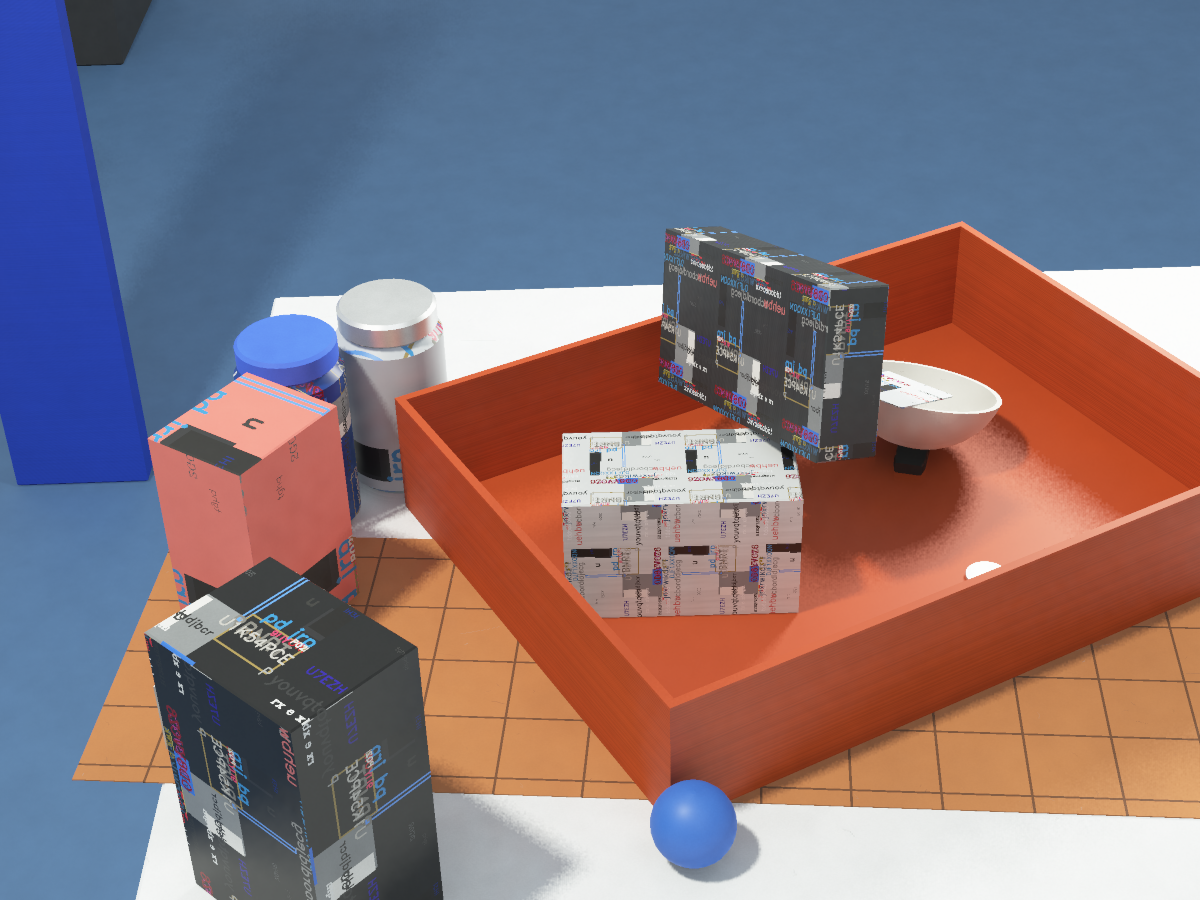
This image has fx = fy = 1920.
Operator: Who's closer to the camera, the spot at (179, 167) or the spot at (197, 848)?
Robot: spot at (197, 848)
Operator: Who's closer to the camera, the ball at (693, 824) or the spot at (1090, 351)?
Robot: ball at (693, 824)
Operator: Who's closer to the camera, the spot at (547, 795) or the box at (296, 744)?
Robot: box at (296, 744)
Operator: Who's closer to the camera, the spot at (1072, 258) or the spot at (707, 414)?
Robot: spot at (707, 414)
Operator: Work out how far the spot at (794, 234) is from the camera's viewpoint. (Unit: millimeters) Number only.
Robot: 2951
